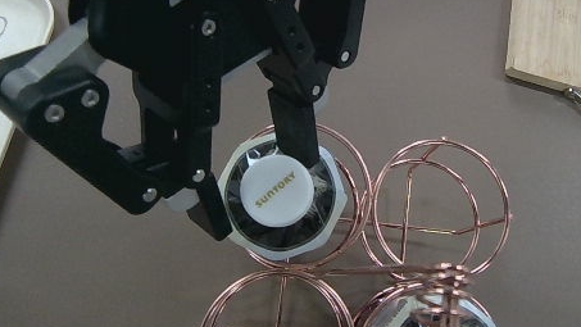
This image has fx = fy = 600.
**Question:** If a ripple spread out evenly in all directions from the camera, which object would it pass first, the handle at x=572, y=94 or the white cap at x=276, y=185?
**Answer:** the white cap

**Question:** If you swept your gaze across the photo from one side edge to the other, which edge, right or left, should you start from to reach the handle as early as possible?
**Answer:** right

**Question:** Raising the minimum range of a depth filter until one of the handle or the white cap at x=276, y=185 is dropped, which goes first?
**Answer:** the white cap

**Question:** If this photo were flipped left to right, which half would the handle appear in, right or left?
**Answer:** left

